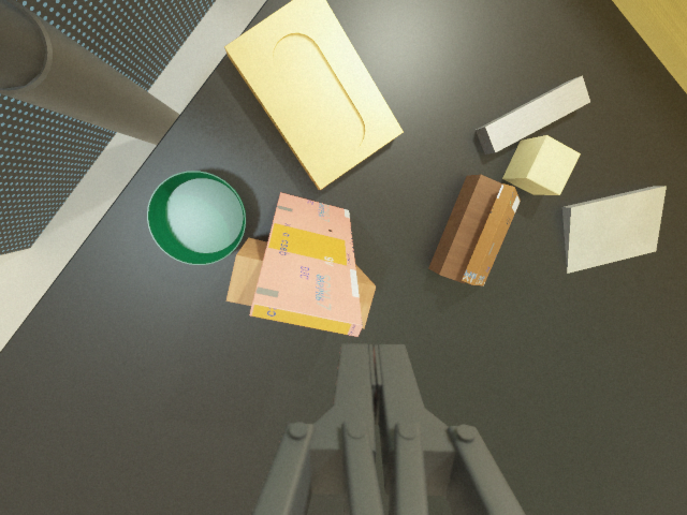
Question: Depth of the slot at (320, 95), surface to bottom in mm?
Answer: 4

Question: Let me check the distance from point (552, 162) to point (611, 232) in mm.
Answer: 167

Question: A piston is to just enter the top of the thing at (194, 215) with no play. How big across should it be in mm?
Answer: 99

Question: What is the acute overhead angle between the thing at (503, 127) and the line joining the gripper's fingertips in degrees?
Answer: 28

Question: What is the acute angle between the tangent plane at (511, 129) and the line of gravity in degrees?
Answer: 90

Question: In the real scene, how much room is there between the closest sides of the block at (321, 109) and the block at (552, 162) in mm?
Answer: 153

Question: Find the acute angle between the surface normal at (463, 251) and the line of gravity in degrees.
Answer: 0

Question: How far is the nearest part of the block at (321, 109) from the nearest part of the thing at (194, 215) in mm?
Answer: 78

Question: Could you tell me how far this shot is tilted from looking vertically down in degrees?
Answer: 14

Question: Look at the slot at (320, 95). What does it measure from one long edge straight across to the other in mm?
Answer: 54

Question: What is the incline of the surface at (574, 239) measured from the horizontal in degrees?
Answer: 10

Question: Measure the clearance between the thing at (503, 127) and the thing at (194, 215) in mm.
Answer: 300

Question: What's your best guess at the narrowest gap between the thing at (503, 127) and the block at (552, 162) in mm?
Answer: 6

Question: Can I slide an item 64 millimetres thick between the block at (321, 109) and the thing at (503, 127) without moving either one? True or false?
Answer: true

